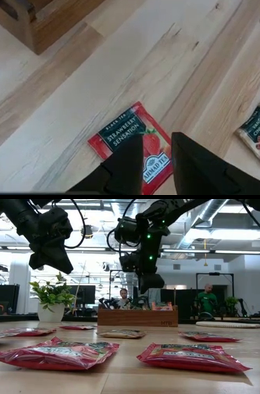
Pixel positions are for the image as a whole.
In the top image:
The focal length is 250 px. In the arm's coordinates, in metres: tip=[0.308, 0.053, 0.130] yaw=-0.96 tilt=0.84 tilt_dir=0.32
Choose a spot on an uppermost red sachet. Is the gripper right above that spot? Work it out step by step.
Uppermost red sachet: pixel (151, 144)
Going straight down, the gripper lands at: (102, 184)
Error right in the image ≈ 0.044 m
Error up in the image ≈ 0.038 m
Image right, in the arm's axes = (cos(yaw), sin(yaw)) = (cos(-0.96), sin(-0.96)) = (0.574, -0.819)
Image up, in the arm's axes = (-sin(yaw), cos(yaw)) = (0.819, 0.574)
Move = error right × image right + error up × image up = 0.044 × (0.574, -0.819) + 0.038 × (0.819, 0.574) = (0.056, -0.014) m
Goal = tip + move = (0.308, 0.053) + (0.056, -0.014) = (0.364, 0.039) m
Distance to move = √(0.056² + (-0.014)²) = 0.058 m
Lined up (within 0.02 m)? 0.058 ≥ 0.02, so no
